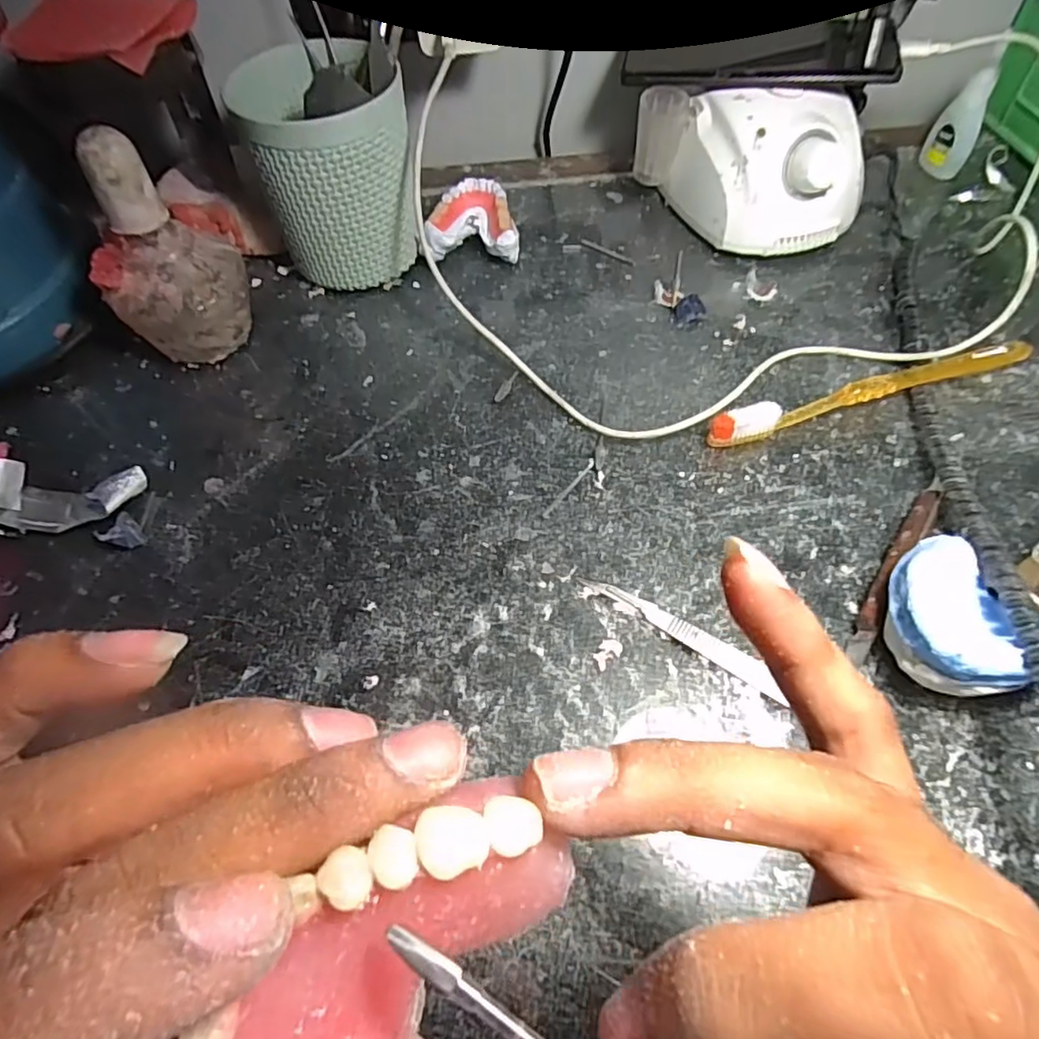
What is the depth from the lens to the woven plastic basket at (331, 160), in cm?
37.3
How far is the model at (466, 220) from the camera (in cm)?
41.8
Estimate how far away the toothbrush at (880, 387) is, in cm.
33.9
